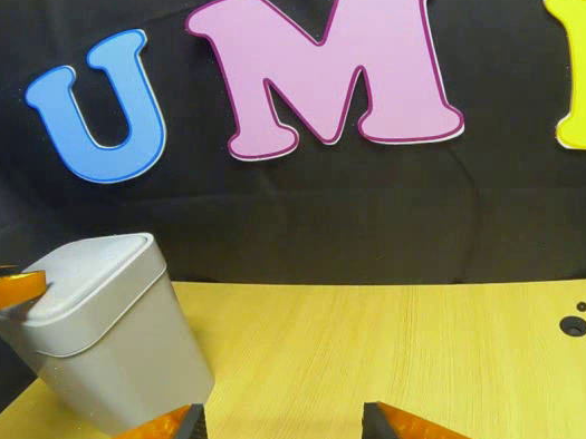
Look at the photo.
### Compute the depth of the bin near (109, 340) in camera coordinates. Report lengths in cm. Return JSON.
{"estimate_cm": 35.1}

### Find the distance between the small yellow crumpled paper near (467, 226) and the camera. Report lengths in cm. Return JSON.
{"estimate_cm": null}

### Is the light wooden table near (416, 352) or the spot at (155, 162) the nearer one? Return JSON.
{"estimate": "light wooden table near (416, 352)"}

